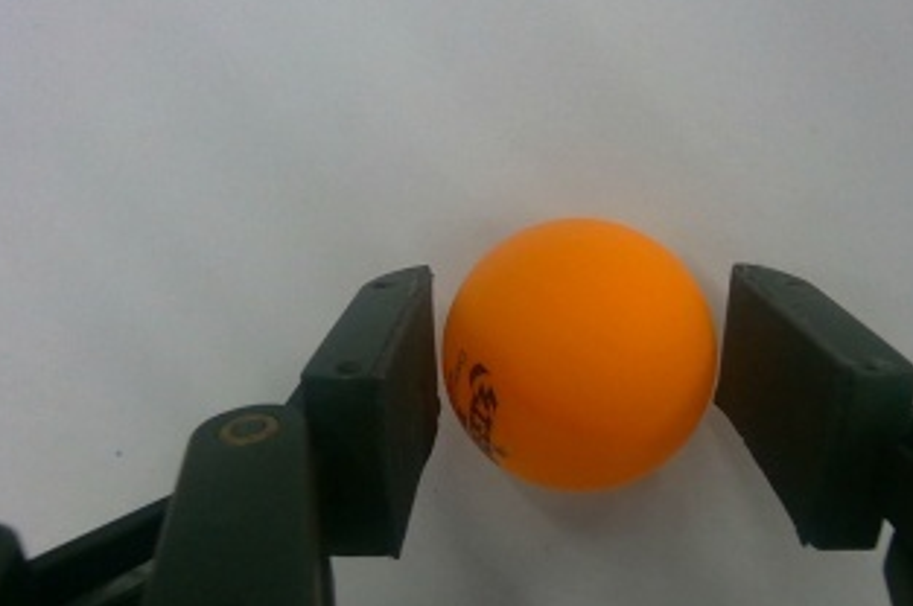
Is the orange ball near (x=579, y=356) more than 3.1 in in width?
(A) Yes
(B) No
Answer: B
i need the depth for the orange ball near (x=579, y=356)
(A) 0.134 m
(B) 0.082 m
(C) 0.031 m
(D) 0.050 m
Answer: B
